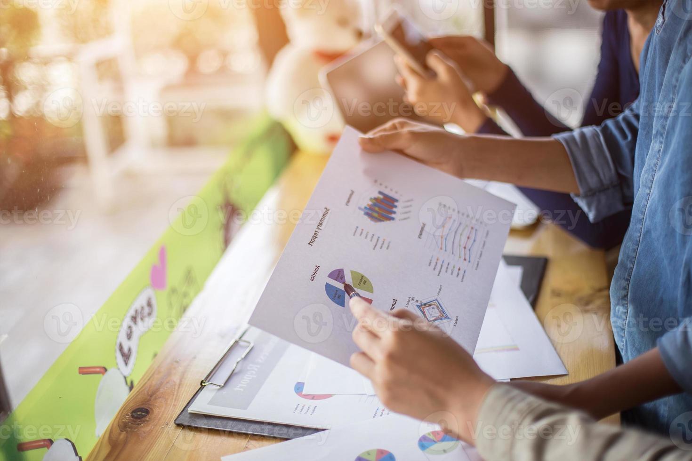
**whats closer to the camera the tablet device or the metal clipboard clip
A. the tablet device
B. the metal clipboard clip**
B.

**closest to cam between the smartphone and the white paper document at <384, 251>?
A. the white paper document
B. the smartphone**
A.

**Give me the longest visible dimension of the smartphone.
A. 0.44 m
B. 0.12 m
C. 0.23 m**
B.

